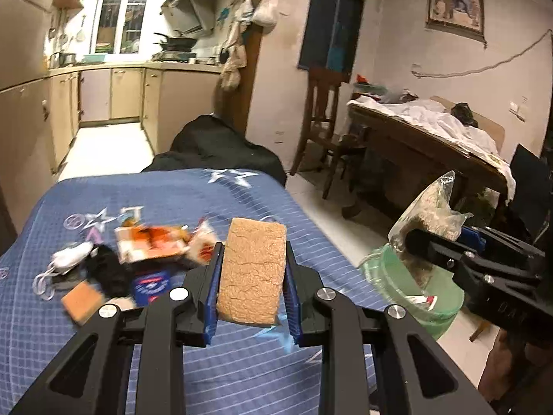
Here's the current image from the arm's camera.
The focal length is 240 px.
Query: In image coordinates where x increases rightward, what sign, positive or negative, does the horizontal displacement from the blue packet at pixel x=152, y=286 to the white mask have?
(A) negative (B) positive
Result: (A)
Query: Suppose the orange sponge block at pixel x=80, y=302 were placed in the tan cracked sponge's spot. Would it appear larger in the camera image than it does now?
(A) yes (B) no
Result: (A)
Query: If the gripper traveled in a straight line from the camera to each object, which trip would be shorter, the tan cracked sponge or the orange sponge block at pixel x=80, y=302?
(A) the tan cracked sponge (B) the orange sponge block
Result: (A)
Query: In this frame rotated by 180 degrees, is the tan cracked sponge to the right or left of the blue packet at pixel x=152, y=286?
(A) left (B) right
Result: (A)
